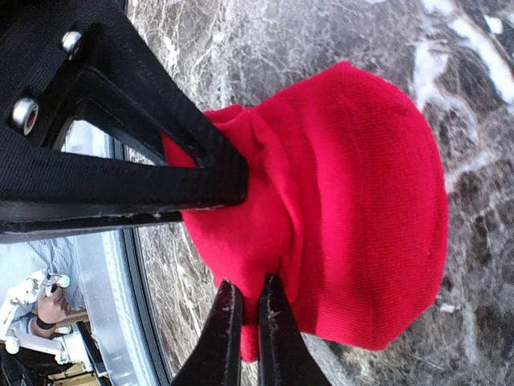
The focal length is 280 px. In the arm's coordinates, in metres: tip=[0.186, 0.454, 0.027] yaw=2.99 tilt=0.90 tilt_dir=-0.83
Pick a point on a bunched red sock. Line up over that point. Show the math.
Bunched red sock: at (361, 201)
Where the gripper would land: (287, 276)
Gap right in the picture ≈ 0.028 m
Gap up in the picture ≈ 0.030 m
Picture right, in the arm's axes = (cos(yaw), sin(yaw)) = (cos(2.99), sin(2.99)) = (-0.989, 0.151)
Picture up, in the arm's axes = (-sin(yaw), cos(yaw)) = (-0.151, -0.989)
Move = gap right × picture right + gap up × picture up = 0.028 × (-0.989, 0.151) + 0.030 × (-0.151, -0.989) = (-0.032, -0.025) m
Goal = tip + move = (0.186, 0.454) + (-0.032, -0.025) = (0.154, 0.429) m
Length of the move = √((-0.032)² + (-0.025)²) = 0.041 m
Lined up to begin with (within 0.02 m)? 0.041 ≥ 0.02, so no
